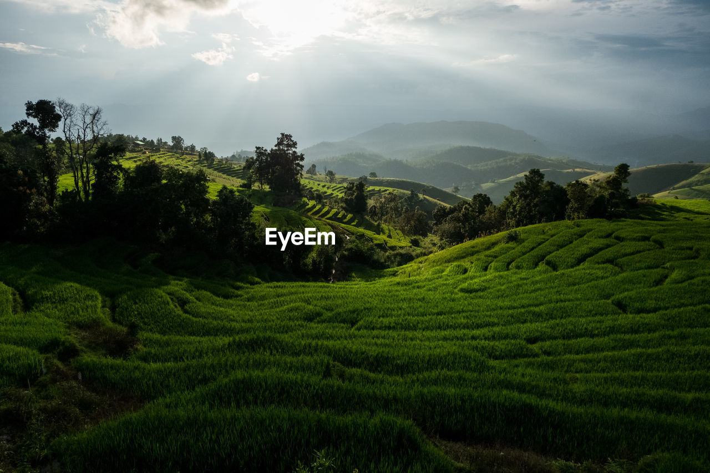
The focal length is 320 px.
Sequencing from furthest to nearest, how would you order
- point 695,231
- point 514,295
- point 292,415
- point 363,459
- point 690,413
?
1. point 695,231
2. point 514,295
3. point 690,413
4. point 292,415
5. point 363,459

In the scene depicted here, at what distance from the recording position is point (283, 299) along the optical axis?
22.3 meters

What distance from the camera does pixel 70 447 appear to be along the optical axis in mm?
6844

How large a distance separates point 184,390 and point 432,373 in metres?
8.10

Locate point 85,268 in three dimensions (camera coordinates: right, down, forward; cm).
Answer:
(-1829, 214, 2175)

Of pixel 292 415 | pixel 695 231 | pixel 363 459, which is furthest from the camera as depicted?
pixel 695 231

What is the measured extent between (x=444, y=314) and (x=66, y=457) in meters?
17.2

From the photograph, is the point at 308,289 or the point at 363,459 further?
the point at 308,289

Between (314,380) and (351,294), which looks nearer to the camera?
(314,380)

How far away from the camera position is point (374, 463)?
6203 millimetres

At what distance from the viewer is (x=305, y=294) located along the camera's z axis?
23438 millimetres

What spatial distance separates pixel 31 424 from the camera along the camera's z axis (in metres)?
7.93

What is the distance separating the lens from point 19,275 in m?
18.6

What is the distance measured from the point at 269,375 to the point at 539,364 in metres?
10.5

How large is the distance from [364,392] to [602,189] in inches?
2418

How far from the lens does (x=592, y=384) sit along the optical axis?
1098 centimetres

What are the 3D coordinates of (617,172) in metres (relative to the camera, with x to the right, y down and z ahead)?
(44.71, -10.86, 54.62)

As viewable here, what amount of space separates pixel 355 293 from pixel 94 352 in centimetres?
1556

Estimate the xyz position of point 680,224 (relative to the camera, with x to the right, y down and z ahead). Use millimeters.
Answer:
(34653, -1239, 34125)

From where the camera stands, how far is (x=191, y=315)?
18141mm

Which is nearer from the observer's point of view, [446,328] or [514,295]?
[446,328]

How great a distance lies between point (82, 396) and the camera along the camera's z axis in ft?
31.1

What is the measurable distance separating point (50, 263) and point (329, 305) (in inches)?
733
